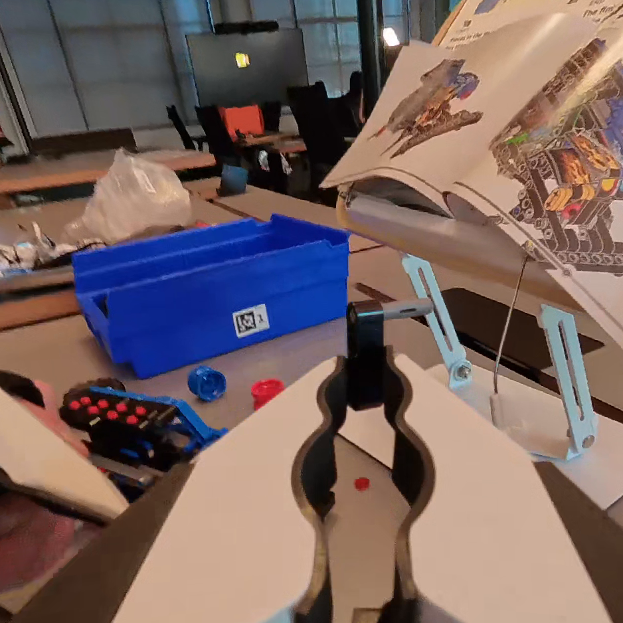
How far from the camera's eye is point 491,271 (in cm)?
28.4

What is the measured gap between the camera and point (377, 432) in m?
0.43

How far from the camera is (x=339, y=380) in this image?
12.1 cm

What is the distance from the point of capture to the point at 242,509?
0.08 meters

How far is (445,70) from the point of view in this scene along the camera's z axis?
38.8 cm

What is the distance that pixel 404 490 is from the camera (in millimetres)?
106

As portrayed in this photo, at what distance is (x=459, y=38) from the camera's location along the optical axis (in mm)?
449
